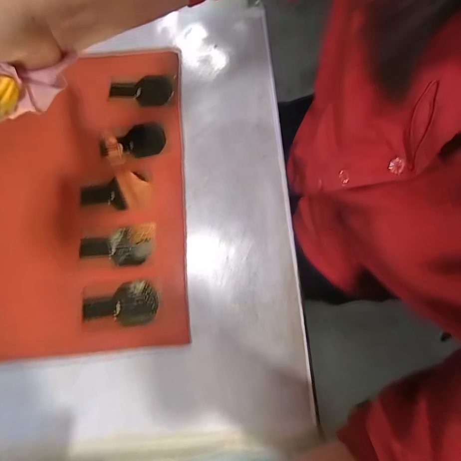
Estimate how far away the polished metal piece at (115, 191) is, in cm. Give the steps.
Edge pixels: (79, 202), (149, 183)
Actual size: about 8.8 cm
Size in the image = sqrt((149 - 79)^2 + (202 - 183)^2) = 73 px
Focal length: about 290 px
Depth = focal length * actual size / size in the image = 290 * 8.8 / 73 = 35.0 cm
